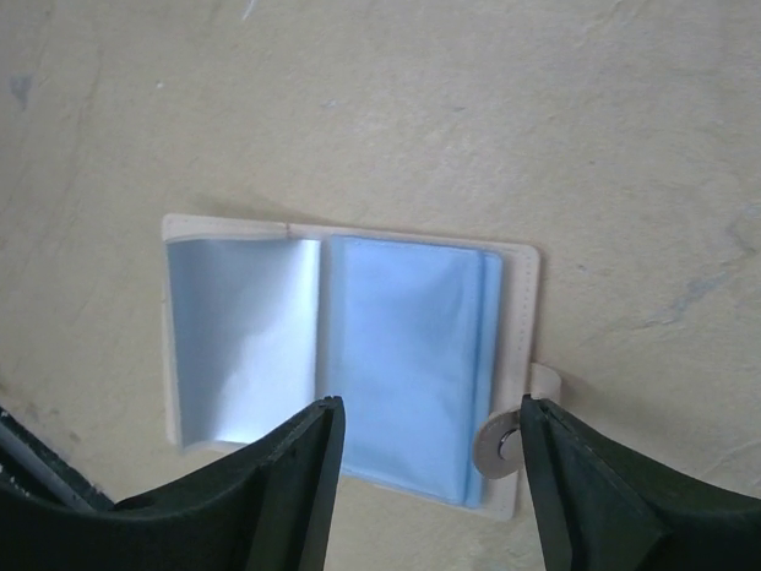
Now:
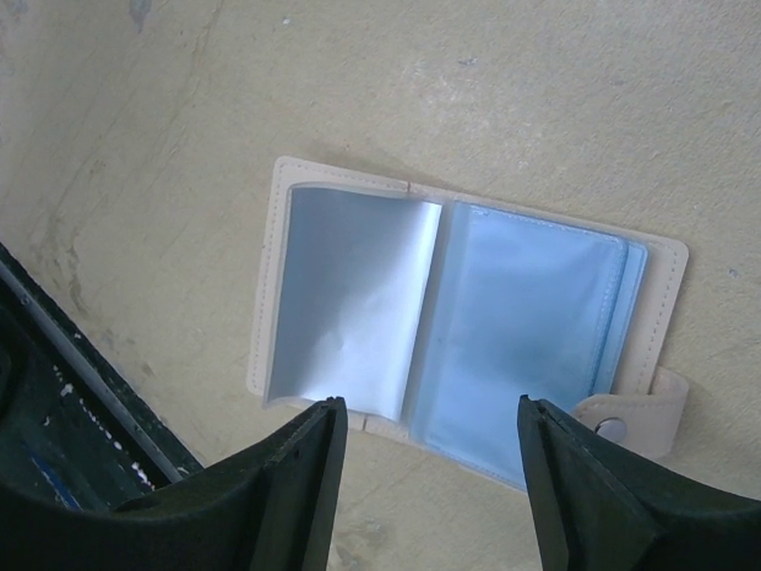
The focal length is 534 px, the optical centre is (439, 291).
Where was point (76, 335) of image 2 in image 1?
[3, 413]
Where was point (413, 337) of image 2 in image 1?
[313, 368]
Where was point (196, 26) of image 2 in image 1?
[78, 98]
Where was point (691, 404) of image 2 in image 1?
[567, 394]
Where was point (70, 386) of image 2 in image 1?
[0, 466]
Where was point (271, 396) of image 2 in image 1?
[185, 443]
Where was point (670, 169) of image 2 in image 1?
[514, 182]
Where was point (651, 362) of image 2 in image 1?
[523, 360]
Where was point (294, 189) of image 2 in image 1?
[170, 244]
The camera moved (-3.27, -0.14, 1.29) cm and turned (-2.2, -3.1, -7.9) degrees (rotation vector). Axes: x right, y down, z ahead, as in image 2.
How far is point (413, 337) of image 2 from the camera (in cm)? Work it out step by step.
Same point in image 1: (313, 368)
Lens distortion: small
With the camera's turn undone = (313, 368) rotated by (2.2, 3.1, 7.9) degrees = (336, 331)
Parallax in x = 336 - 413 = -77 px
Pixels from centre = 336 - 439 = -103 px
Depth = (focal length * move right - pixels from centre * move ahead) / parallax = (534 * (-3.27) - (-103) * 1.29) / (-77) = (-1746.18 - (-132.87)) / (-77) = -1613.31 / (-77) = 21.0 cm
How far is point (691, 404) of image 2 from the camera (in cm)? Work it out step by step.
Same point in image 1: (567, 394)
Lens distortion: small
With the camera's turn undone = (567, 394) rotated by (2.2, 3.1, 7.9) degrees = (583, 393)
Parallax in x = 583 - 691 = -108 px
Pixels from centre = 583 - 439 = 144 px
Depth = (focal length * move right - pixels from centre * move ahead) / parallax = (534 * (-3.27) - 144 * 1.29) / (-108) = (-1746.18 - 185.76) / (-108) = -1931.94 / (-108) = 17.9 cm
